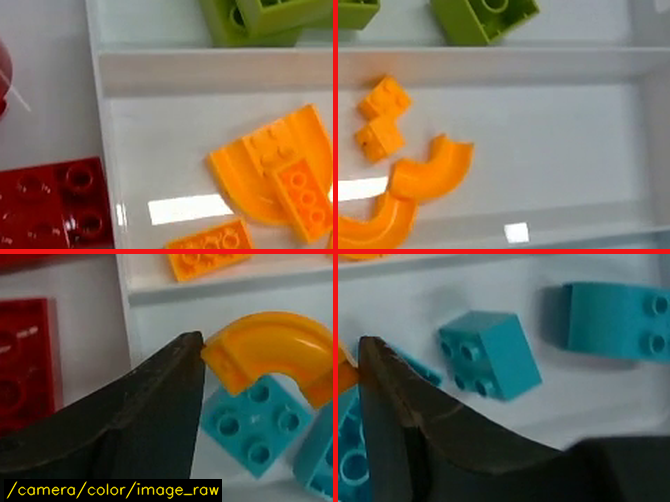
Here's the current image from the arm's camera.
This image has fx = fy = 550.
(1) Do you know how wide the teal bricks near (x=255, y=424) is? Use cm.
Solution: 3.3 cm or so.
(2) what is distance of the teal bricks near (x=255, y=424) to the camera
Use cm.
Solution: I'd say 20.1 cm.
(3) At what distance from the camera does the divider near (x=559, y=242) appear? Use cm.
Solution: Maybe 25.5 cm.
